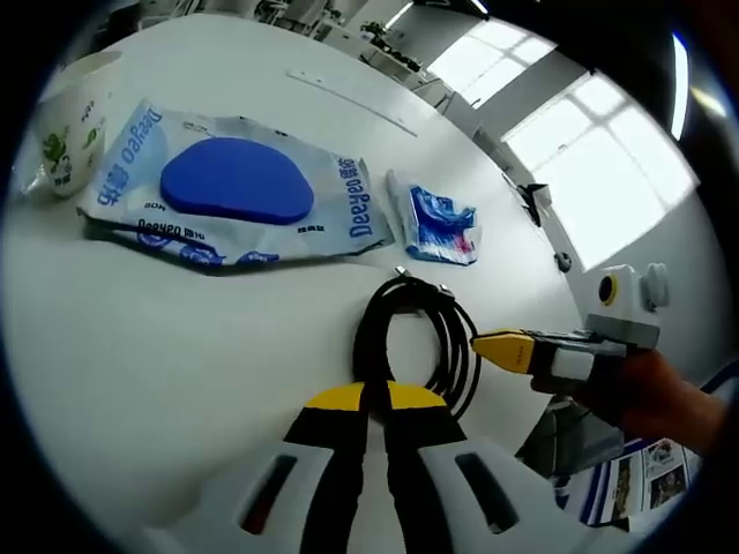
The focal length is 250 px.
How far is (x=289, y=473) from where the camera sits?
0.04 meters

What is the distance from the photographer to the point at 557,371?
5.04 inches

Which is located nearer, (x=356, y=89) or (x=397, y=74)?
(x=356, y=89)

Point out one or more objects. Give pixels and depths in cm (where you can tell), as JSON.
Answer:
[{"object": "wet wipes pack", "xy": [236, 191], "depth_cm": 12.8}, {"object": "black cable coil", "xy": [418, 337]}, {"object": "paper cup", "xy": [69, 127]}, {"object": "white table", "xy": [173, 381]}, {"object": "blue tissue pack", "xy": [438, 224], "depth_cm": 26.2}]

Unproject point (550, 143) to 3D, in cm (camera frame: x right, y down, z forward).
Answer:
(188.6, -144.3, 186.3)

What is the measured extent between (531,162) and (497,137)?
561 millimetres

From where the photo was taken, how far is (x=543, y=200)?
1361 millimetres

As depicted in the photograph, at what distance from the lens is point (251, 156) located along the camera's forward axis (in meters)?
0.14

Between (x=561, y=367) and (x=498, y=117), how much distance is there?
129.86 inches

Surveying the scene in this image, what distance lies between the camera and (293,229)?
14.9 centimetres

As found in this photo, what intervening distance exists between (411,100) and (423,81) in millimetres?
2748

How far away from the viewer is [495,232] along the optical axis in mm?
460

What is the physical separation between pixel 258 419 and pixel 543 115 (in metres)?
3.25

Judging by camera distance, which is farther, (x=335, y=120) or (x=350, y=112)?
(x=350, y=112)

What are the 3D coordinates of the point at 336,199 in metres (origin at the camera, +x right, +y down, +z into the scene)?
(-0.031, -0.060, 0.181)

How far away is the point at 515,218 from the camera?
2.373ft

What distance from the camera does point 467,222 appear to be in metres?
0.29

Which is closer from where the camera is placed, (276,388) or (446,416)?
(446,416)
